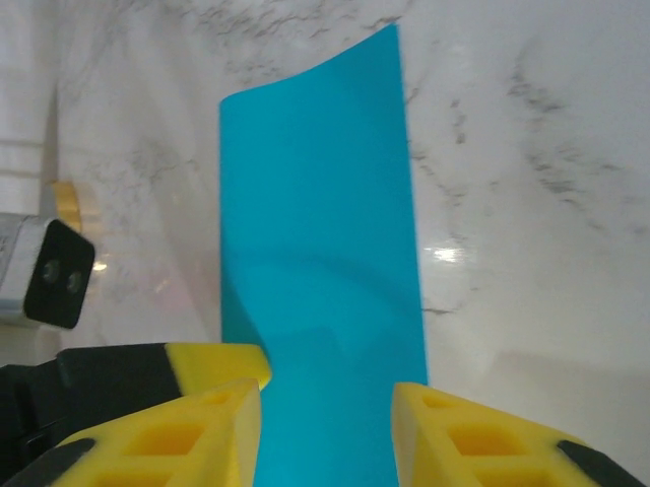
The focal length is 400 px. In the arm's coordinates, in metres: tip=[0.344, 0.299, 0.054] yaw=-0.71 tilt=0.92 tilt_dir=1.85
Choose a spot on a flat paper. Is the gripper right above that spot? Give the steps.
Flat paper: at (320, 203)
Spot straight below the gripper: (425, 368)
Offset right in the picture ≈ -0.044 m
Offset up in the picture ≈ 0.054 m
Picture right, in the arm's axes = (cos(yaw), sin(yaw)) = (cos(-0.71), sin(-0.71)) = (0.758, -0.652)
Picture up, in the arm's axes = (-sin(yaw), cos(yaw)) = (0.652, 0.758)
Move = offset right × picture right + offset up × picture up = -0.044 × (0.758, -0.652) + 0.054 × (0.652, 0.758) = (0.002, 0.070) m
Goal = tip + move = (0.344, 0.299) + (0.002, 0.070) = (0.346, 0.369) m
Distance to move = √(0.002² + 0.070²) = 0.070 m
Lined up (within 0.02 m)? 0.070 ≥ 0.02, so no
